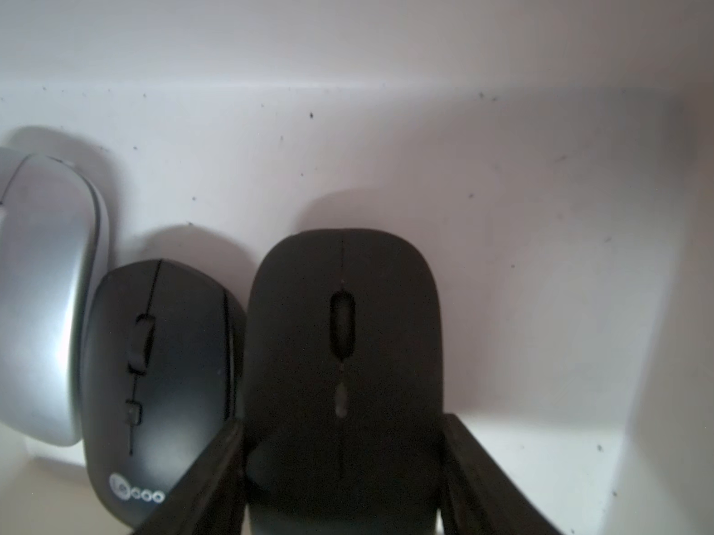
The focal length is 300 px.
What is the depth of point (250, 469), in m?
0.08
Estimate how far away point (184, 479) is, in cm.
7.0
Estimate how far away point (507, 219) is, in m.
0.10
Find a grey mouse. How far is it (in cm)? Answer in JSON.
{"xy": [22, 238], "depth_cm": 9.9}
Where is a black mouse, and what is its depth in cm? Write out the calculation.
Location: (342, 387)
Opposite edges: (242, 387), (442, 385)
Span in the image = √((442 − 242)² + (387 − 385)²) = 200 px
True span ≈ 5.5 cm
Distance from the camera = focal length × true span ÷ span in the image = 300 × 5.5 ÷ 200 = 8.2 cm
